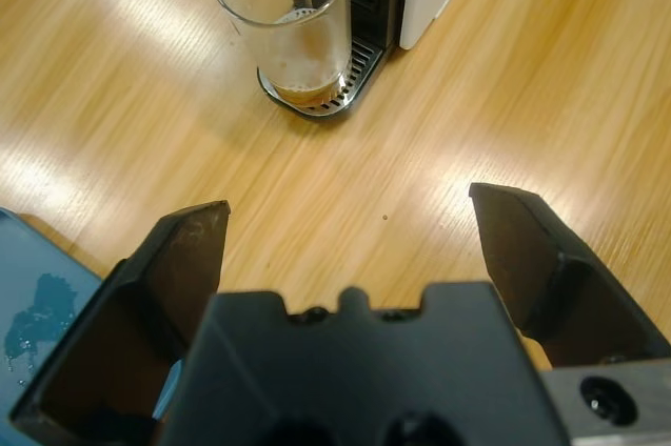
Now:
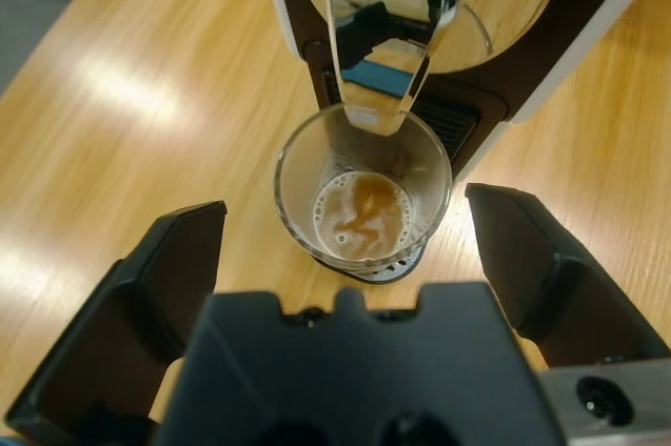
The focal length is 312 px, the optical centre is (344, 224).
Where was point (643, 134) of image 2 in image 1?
[585, 36]
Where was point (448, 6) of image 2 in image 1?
out of view
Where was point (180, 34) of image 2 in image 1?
out of view
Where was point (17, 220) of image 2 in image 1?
[33, 47]
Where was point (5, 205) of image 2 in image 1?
[26, 36]
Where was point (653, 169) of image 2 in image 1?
[585, 67]
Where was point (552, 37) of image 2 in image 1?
out of view
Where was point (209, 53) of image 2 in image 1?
out of view
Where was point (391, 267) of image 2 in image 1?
[327, 107]
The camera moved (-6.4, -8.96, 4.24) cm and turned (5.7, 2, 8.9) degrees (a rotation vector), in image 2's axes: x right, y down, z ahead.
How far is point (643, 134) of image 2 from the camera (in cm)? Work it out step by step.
In image 1: (585, 36)
Lens distortion: small
Without the rotation = (585, 36) rotated by (-5.7, -2, -8.9) degrees = (528, 49)
Disparity in x = 528 - 643 = -115 px
Pixels from centre = 528 - 344 = 184 px
Depth = (focal length × move right - pixels from centre × move ahead) / disparity = (312 × (-6.4) - 184 × 4.24) / (-115) = (-1996.8 - 780.16) / (-115) = -2776.96 / (-115) = 24.1 cm
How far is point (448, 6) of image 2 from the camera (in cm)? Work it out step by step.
In image 1: out of view, so can't triangulate
Depth by eye ≈ 6.2 cm
